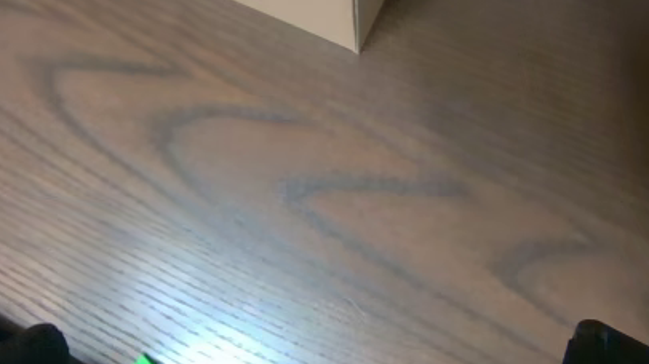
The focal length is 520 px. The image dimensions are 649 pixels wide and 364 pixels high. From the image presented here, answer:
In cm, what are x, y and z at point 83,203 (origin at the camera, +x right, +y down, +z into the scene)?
(-16.0, 1.4, 34.0)

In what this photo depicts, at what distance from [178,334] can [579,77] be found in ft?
0.98

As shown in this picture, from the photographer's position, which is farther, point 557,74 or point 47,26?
point 47,26

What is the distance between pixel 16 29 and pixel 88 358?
0.23 meters

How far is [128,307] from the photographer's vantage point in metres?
0.33

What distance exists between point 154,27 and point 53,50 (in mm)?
74

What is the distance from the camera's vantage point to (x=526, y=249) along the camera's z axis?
316mm

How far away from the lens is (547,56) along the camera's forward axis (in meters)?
0.32

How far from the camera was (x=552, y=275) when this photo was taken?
1.029ft

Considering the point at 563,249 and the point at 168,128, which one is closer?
the point at 563,249

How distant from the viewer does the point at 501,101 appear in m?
0.32

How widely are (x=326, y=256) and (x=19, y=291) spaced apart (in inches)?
8.14

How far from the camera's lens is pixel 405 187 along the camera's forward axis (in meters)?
0.33

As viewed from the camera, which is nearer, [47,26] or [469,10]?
[469,10]

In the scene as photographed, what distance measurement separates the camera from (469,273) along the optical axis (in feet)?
1.04

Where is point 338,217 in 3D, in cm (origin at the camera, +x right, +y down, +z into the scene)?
(0.8, 2.2, 32.6)

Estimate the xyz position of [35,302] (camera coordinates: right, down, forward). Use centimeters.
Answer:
(-19.1, 8.0, 33.7)

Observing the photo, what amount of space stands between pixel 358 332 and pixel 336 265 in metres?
0.04

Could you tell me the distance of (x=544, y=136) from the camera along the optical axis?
12.61 inches

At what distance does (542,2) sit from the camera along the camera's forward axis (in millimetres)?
327

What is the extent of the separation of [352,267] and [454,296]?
6.4cm
